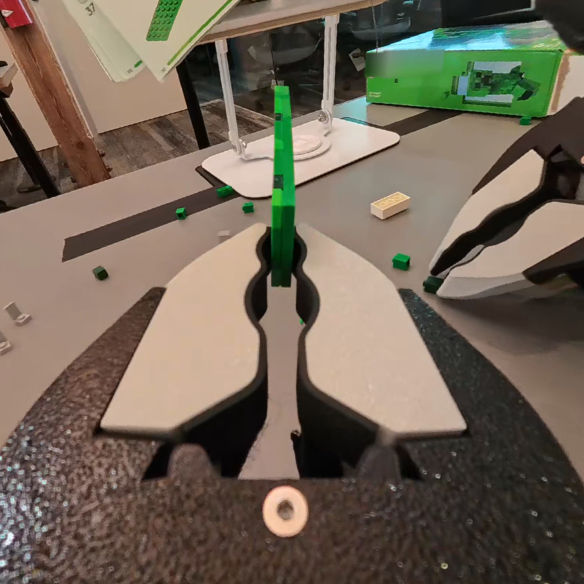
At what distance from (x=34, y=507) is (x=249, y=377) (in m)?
0.037

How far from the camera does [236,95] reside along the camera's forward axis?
357.2cm

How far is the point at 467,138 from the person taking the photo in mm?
434

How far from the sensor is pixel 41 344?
262mm

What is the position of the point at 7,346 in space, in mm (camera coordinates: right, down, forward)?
(-200, 37, 260)

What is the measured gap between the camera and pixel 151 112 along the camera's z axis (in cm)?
338.8

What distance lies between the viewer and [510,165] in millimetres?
218

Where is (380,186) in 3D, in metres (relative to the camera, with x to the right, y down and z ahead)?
(0.090, -0.110, 0.371)

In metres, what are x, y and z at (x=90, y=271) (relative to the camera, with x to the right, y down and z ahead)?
(-0.179, -0.020, 0.324)

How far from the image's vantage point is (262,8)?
1.058 ft

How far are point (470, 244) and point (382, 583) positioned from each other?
0.733 ft

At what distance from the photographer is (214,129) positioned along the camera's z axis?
9.422ft

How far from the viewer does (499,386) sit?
75mm

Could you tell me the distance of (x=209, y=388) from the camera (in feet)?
0.236

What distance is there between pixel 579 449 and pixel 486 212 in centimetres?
12.6
